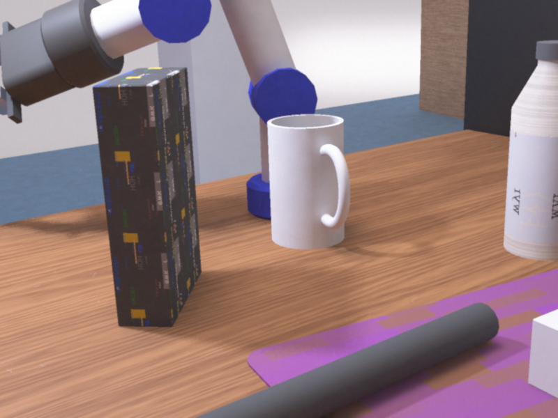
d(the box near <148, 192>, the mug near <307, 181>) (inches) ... 7.4
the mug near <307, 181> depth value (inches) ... 25.1
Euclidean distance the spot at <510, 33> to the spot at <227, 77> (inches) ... 68.0
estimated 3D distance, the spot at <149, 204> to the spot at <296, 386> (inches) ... 6.8
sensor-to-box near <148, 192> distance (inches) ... 19.1
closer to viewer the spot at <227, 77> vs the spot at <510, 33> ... spot at <510, 33>
